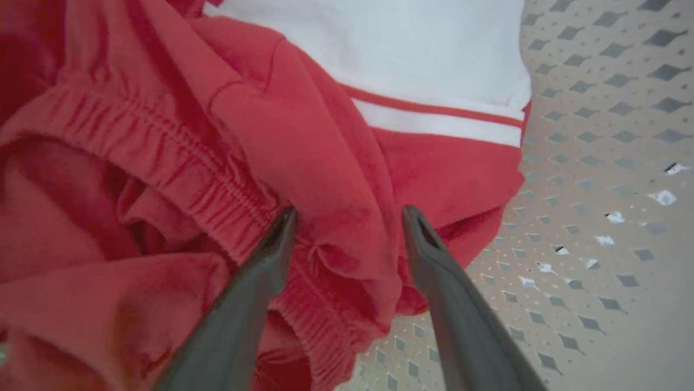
How far does the spot at pixel column 540, row 44 sit from the spot at pixel column 527, row 22?
(1) 0.019 meters (2) 0.033 meters
1
Estimate how far from the lens the spot at pixel column 540, row 44 is.
(1) 0.186 meters (2) 0.304 meters
1
Depth of the spot at pixel column 527, row 22 from the viewer?
(1) 0.182 meters (2) 0.288 meters (3) 0.115 meters (4) 0.457 meters
1
